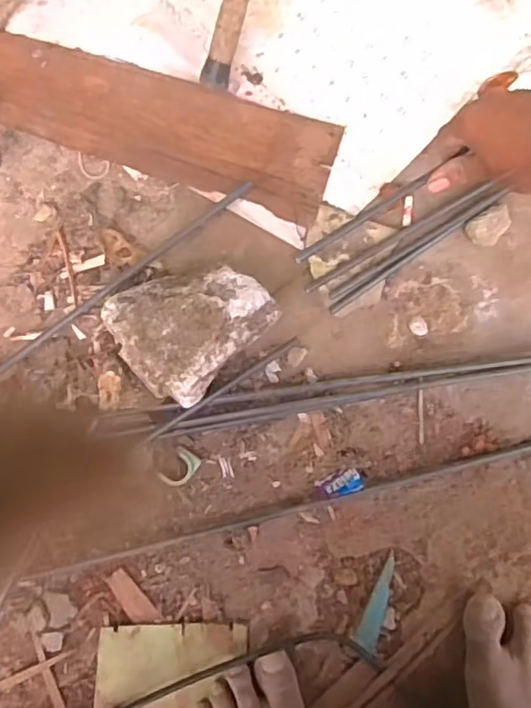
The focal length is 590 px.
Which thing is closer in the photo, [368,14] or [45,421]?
[45,421]

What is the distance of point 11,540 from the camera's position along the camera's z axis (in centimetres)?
52.6

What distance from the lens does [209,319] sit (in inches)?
19.04

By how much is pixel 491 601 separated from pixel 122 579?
329 millimetres

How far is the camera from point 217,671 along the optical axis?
53.1cm

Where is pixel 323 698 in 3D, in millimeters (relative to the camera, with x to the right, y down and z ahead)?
(50, 304, 541)

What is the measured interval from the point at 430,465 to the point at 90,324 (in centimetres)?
34.5

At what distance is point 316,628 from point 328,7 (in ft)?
1.98

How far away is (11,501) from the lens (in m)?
0.53

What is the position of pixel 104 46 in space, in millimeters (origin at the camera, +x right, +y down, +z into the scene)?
(-160, -307, 572)

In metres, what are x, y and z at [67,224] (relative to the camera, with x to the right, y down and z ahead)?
(-0.189, -0.124, 0.554)

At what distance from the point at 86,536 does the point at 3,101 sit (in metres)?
0.42

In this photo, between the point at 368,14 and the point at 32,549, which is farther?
the point at 368,14

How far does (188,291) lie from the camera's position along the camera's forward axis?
19.28 inches

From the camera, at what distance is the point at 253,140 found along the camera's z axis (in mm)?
573

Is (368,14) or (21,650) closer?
(21,650)

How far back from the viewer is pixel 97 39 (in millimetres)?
572

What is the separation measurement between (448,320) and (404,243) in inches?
3.41

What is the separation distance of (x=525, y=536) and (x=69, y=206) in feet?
1.73

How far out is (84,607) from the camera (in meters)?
0.53

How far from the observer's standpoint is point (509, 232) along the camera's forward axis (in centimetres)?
59.1
